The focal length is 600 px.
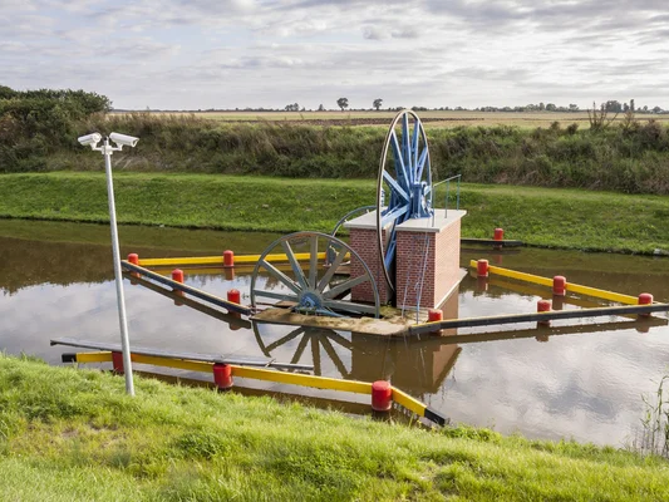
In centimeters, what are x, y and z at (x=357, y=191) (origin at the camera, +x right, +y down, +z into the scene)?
(87, -228, 2274)

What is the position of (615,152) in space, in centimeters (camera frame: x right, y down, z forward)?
(1111, -390, 2334)

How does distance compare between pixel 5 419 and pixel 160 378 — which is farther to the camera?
pixel 160 378

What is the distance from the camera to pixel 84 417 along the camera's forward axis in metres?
6.55

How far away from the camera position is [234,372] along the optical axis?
8962 mm

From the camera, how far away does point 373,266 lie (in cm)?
1199

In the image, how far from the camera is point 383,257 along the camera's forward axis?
11.1 meters

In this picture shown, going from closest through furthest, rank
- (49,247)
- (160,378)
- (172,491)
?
(172,491) < (160,378) < (49,247)

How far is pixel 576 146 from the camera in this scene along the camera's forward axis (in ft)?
80.1

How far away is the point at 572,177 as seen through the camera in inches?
922

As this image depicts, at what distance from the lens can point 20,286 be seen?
14.5 meters

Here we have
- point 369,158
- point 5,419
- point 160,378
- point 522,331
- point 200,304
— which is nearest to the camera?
point 5,419

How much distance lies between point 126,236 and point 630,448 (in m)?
17.7

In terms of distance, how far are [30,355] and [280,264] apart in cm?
752

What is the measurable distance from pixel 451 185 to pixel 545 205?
569cm

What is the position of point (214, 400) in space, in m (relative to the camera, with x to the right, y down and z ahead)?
(-1.53, 1.90, 7.60)

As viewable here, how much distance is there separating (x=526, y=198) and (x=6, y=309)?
16100 mm

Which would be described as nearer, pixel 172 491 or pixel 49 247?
pixel 172 491

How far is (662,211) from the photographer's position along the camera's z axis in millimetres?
18669

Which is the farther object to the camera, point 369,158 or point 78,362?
point 369,158

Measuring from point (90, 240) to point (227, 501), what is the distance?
676 inches

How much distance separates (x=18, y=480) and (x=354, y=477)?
8.68ft

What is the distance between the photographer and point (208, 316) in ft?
40.4
